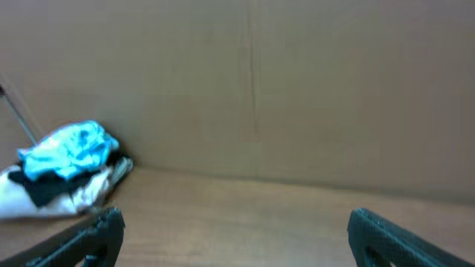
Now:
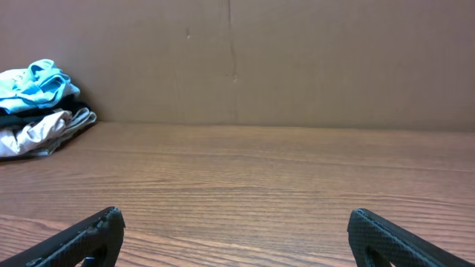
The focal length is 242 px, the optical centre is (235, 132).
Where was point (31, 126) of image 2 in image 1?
[83, 188]
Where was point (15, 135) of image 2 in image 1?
[71, 197]
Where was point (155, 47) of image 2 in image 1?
[185, 115]
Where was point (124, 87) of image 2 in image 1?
[157, 142]
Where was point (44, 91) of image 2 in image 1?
[91, 154]
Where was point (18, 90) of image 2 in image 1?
[71, 156]
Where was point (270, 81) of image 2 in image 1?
[291, 149]
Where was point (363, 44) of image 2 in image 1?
[382, 127]
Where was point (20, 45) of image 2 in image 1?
[69, 104]
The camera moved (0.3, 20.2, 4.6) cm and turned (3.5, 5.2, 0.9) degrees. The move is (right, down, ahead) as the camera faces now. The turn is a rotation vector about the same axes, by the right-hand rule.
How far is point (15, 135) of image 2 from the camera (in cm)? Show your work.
Match in image 1: (71, 197)
Lens distortion: small
Without the rotation = (71, 197) rotated by (-3.5, -5.2, -0.9) degrees = (34, 221)
Parallax in y = 221 − 135 = 86 px
Pixels from centre = 221 − 132 = 89 px
Depth = (focal length × move down − pixels from centre × move ahead) / parallax = (242 × 20.2 − 89 × 4.6) / 86 = (4888.4 − 409.4) / 86 = 4479 / 86 = 52.1 cm
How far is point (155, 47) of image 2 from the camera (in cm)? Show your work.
Match in image 1: (185, 115)
Lens distortion: small
Without the rotation = (185, 115) rotated by (-3.5, -5.2, -0.9) degrees = (162, 131)
Parallax in y = 131 − 47 = 84 px
Pixels from centre = 131 − 132 = -1 px
Depth = (focal length × move down − pixels from centre × move ahead) / parallax = (242 × 20.2 − (-1) × 4.6) / 84 = (4888.4 − (-4.6)) / 84 = 4893 / 84 = 58.2 cm
